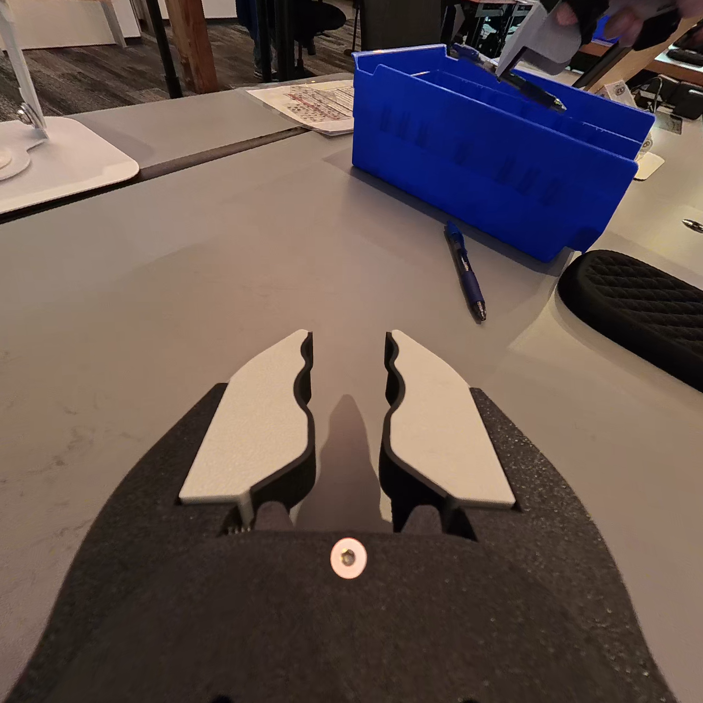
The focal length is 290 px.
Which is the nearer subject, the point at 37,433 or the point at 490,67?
the point at 37,433

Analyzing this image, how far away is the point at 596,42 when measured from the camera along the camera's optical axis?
1.175m

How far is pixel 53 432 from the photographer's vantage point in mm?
151

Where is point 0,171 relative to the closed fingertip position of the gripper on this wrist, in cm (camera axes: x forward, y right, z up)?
(11.2, -30.3, 14.8)

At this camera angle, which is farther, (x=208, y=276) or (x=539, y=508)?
(x=208, y=276)

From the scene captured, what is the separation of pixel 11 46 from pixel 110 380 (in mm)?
288

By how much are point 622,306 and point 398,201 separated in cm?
24.3

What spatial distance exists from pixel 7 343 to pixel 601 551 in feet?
0.924

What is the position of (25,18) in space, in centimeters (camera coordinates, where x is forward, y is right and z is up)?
(230.9, -255.2, 260.4)

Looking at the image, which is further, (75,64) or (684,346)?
(75,64)

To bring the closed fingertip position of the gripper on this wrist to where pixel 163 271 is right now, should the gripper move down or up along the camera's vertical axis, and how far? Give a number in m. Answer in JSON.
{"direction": "up", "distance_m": 0.054}

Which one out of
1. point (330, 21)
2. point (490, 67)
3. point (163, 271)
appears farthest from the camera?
point (330, 21)

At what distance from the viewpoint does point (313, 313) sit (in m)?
0.224

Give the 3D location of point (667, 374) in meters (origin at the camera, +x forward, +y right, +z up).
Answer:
(0.243, 0.260, -0.019)

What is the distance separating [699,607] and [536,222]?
29.2cm

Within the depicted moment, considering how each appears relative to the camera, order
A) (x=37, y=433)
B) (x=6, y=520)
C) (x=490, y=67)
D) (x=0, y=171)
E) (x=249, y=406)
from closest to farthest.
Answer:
(x=249, y=406)
(x=6, y=520)
(x=37, y=433)
(x=0, y=171)
(x=490, y=67)

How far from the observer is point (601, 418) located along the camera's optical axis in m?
0.207

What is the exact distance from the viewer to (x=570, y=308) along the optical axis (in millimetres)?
273

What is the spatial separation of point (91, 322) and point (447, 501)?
0.772 ft

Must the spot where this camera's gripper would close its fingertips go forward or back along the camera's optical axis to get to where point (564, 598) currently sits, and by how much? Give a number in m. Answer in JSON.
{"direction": "back", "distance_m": 0.096}

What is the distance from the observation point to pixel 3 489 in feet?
0.442

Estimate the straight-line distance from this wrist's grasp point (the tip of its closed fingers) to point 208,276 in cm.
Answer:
15.0

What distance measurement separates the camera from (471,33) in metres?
3.677

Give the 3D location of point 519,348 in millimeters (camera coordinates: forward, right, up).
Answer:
(235, 134, 2)

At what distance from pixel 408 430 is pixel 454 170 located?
0.321 meters

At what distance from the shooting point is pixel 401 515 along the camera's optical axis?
0.153 metres

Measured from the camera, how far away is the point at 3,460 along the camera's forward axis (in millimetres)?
141
